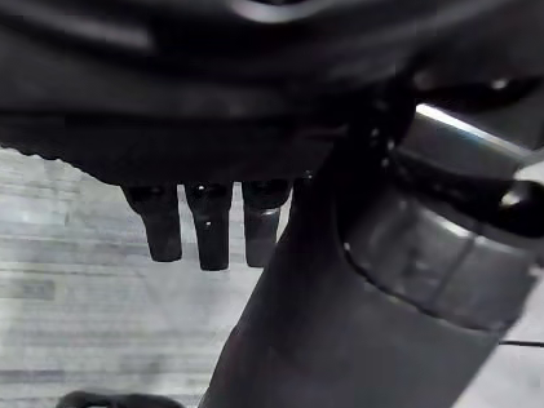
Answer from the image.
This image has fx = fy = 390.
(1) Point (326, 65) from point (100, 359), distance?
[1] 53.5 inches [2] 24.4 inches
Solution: 2
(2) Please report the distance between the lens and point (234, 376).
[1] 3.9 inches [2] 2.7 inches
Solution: 2
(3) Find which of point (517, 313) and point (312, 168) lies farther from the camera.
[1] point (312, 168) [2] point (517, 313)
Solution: 1
